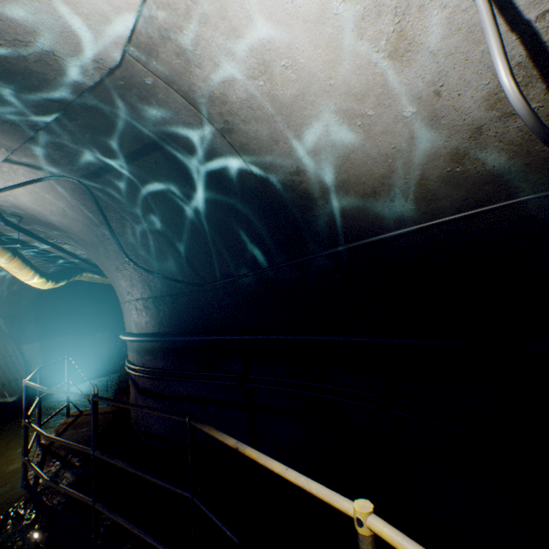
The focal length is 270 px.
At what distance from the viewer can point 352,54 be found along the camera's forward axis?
5.31 ft

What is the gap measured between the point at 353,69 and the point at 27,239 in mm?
7006

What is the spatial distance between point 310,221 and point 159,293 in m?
2.64

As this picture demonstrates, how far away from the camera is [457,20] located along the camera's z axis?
132cm

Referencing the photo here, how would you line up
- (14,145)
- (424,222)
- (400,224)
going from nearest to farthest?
(424,222) → (400,224) → (14,145)

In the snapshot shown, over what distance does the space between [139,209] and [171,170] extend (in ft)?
2.96

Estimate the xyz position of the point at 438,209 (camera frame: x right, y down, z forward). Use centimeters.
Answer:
(111, -44, 186)

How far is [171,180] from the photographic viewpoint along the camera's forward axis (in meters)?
3.00

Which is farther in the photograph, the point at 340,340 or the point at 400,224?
the point at 340,340

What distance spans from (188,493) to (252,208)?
2.44 m

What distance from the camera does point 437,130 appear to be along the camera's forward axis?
65.4 inches

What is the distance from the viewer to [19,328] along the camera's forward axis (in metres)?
9.59

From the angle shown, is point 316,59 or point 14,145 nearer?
point 316,59

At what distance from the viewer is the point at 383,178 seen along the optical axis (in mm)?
1991

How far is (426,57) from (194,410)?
429cm

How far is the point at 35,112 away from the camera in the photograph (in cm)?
232

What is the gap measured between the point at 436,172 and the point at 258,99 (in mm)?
1363

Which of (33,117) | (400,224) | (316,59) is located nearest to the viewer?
(316,59)

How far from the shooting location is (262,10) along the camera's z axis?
1591 millimetres

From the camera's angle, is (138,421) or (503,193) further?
(138,421)

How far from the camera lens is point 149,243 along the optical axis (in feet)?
12.4

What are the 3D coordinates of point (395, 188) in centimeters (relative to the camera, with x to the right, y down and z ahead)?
(87, -62, 198)

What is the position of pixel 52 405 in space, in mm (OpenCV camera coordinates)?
(-7662, 4520, 9484)
